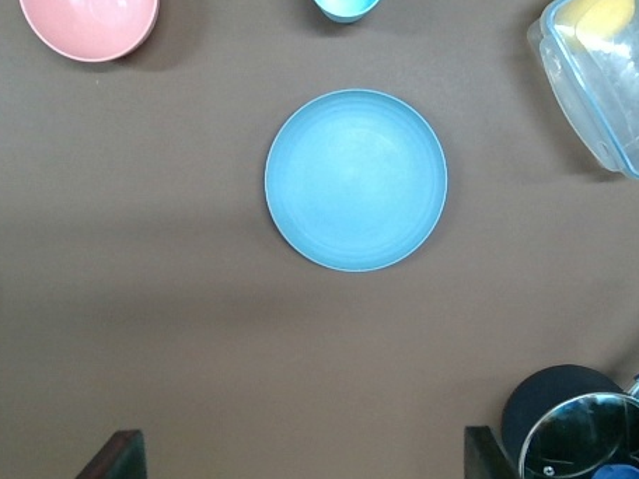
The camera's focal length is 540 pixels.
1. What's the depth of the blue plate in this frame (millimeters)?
614 millimetres
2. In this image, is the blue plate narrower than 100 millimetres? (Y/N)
N
